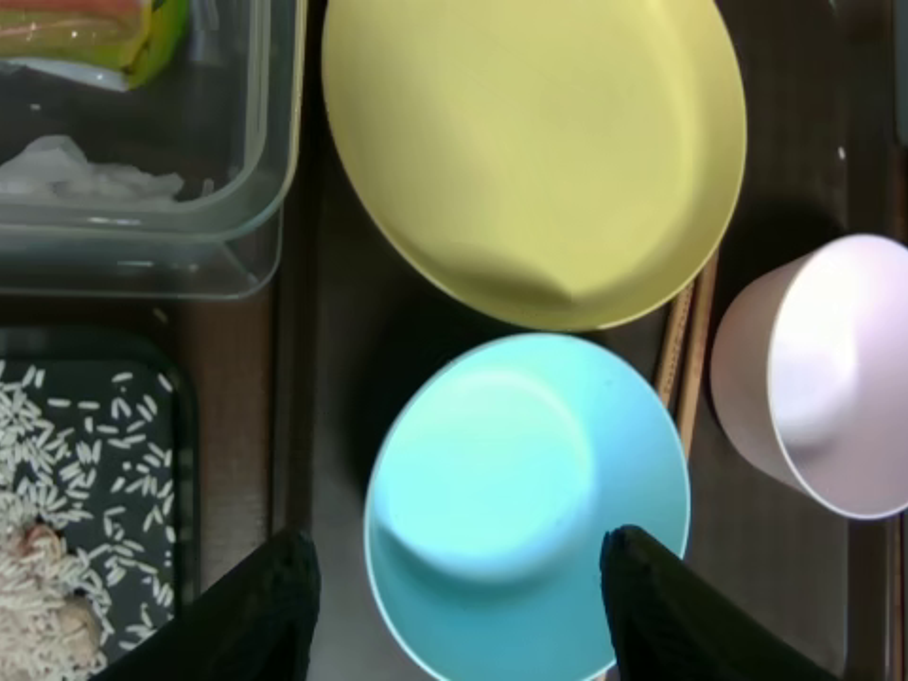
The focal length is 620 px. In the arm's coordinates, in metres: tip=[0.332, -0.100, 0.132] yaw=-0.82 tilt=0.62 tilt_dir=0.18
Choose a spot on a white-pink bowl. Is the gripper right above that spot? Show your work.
White-pink bowl: pixel (838, 343)
Spot straight below the gripper: (315, 453)
Offset right in the image ≈ 0.252 m
Offset up in the image ≈ 0.046 m
Image right, in the arm's axes = (cos(yaw), sin(yaw)) = (cos(-0.82), sin(-0.82)) = (0.682, -0.731)
Image up, in the arm's axes = (-sin(yaw), cos(yaw)) = (0.731, 0.682)
Move = offset right × image right + offset up × image up = 0.252 × (0.682, -0.731) + 0.046 × (0.731, 0.682) = (0.205, -0.153) m
Target = tip + move = (0.332, -0.100) + (0.205, -0.153) = (0.537, -0.253) m
Distance to move = √(0.205² + (-0.153)²) = 0.256 m
Lined up (within 0.02 m)? 0.256 ≥ 0.02, so no
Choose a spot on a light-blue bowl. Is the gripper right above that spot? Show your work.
Light-blue bowl: pixel (532, 460)
Spot straight below the gripper: (315, 453)
Offset right in the image ≈ 0.087 m
Offset up in the image ≈ -0.005 m
Image right, in the arm's axes = (cos(yaw), sin(yaw)) = (cos(-0.82), sin(-0.82)) = (0.682, -0.731)
Image up, in the arm's axes = (-sin(yaw), cos(yaw)) = (0.731, 0.682)
Move = offset right × image right + offset up × image up = 0.087 × (0.682, -0.731) + (-0.005) × (0.731, 0.682) = (0.056, -0.067) m
Target = tip + move = (0.332, -0.100) + (0.056, -0.067) = (0.388, -0.167) m
Distance to move = √(0.056² + (-0.067)²) = 0.087 m
Lined up (within 0.02 m)? 0.087 ≥ 0.02, so no
